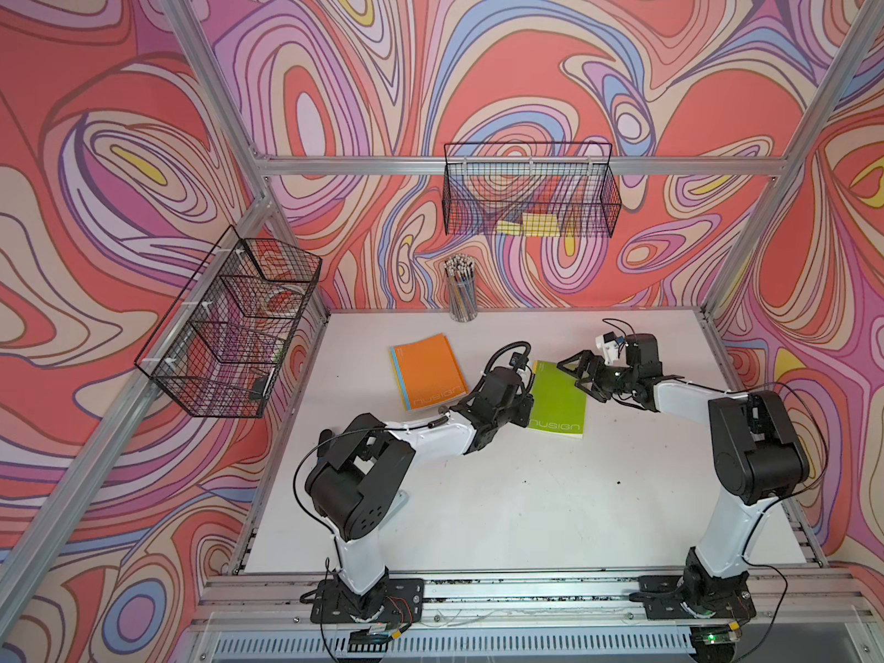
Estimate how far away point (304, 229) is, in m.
1.034
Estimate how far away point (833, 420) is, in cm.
80.1
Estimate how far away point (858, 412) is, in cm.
74.7
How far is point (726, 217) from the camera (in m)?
1.037
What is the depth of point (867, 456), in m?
0.738
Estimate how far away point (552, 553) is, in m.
0.811
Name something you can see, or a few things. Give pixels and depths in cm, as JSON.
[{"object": "remaining cream lined notebook", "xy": [427, 371], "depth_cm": 105.5}, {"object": "metal pen cup", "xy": [462, 280], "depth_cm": 108.9}, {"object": "yellow sticky notes", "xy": [542, 226], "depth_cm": 84.1}]
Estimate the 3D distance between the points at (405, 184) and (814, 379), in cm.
100.5
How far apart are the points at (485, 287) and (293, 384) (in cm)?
59.7
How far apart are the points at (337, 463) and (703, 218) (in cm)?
101.8
